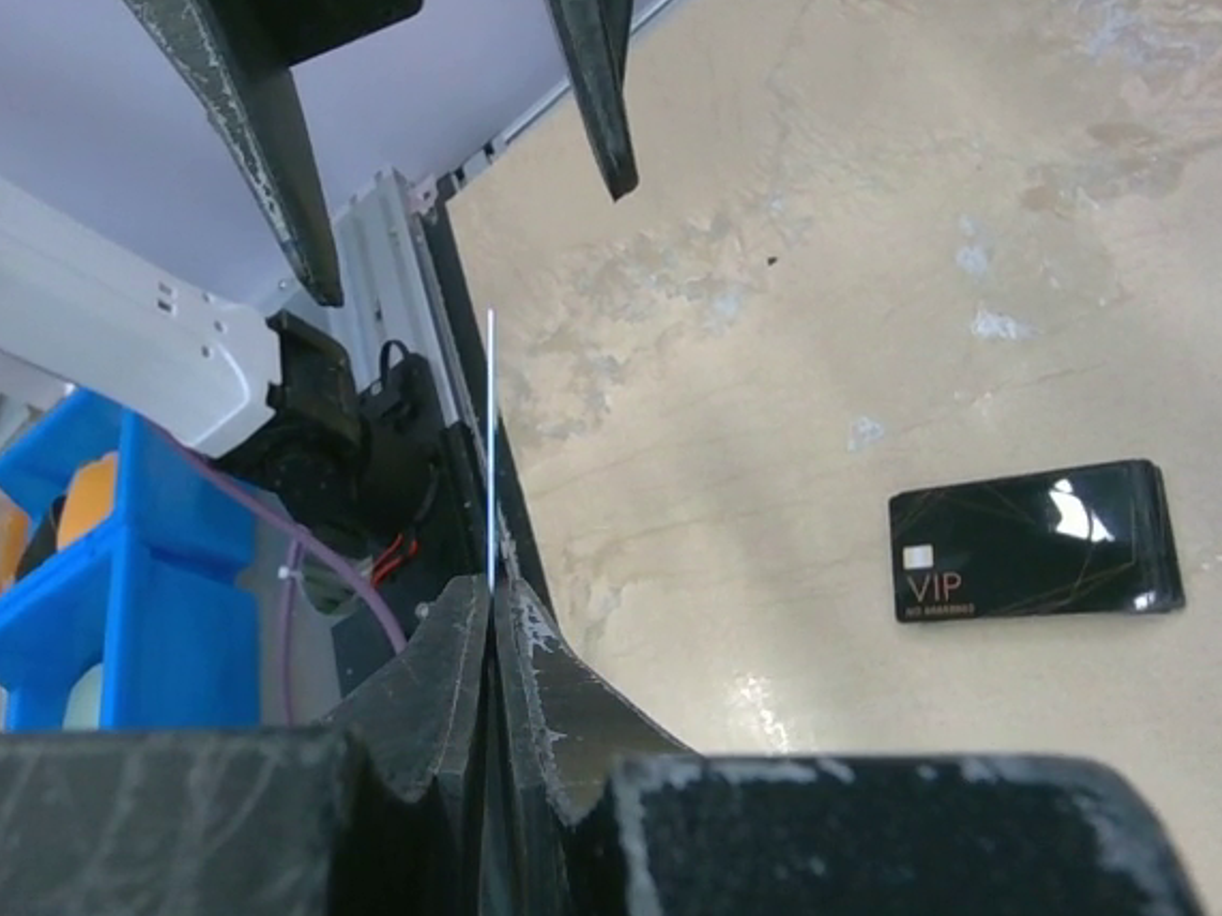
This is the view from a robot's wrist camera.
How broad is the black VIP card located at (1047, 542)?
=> 5 centimetres
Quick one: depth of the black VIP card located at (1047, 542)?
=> 34 centimetres
